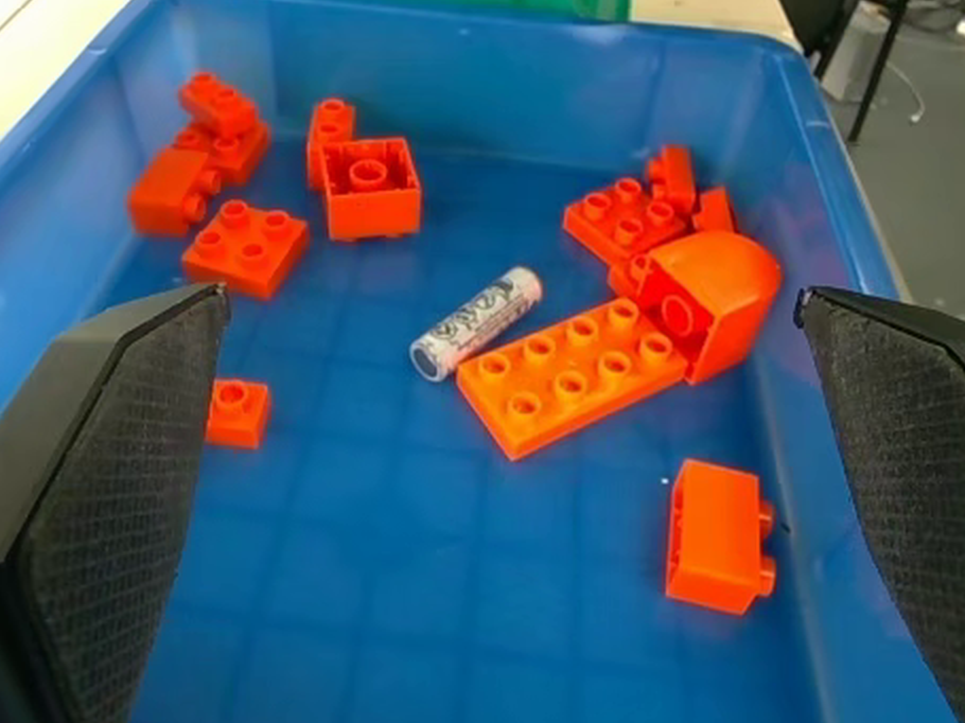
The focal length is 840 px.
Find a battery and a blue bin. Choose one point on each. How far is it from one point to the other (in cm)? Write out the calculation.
Battery: pixel (452, 340), depth: about 23.6 cm
Blue bin: pixel (391, 586), depth: about 19.6 cm
Gap in the image plane: about 5.6 cm
Depth gap = 23.6 - 19.6 = 4.0 cm
Straight-line distance = sqrt(gap in the image plane^2 + depth gap^2) = sqrt(5.6^2 + 4.0^2) = 6.9 cm
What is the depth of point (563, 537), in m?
0.207
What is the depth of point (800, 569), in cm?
19.9
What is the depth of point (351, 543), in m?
0.204
